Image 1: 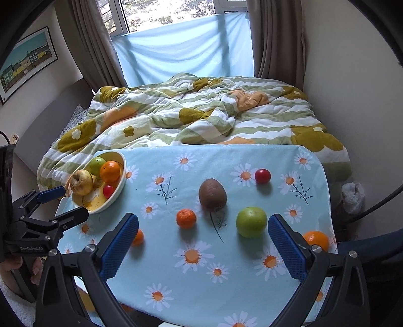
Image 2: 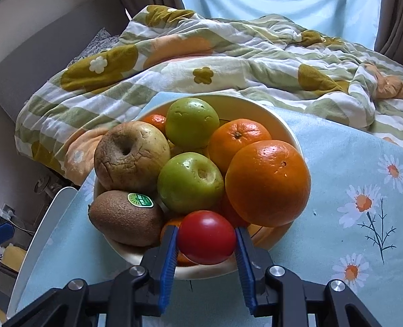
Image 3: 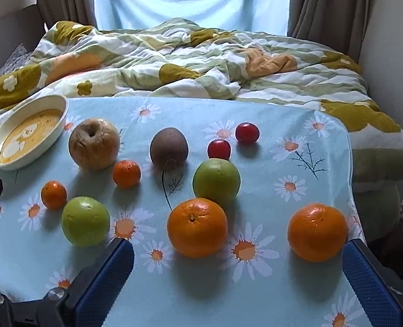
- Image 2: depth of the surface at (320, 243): 15.0 cm
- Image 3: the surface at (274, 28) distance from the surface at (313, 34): 28.9 cm
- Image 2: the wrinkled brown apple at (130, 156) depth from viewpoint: 16.3 cm
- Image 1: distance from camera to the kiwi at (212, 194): 26.7 cm
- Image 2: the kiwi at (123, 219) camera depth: 14.2 cm
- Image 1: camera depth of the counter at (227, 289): 19.4 cm
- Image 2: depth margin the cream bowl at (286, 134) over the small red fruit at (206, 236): 8.0 cm
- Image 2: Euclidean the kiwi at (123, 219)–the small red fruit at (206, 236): 7.2 cm
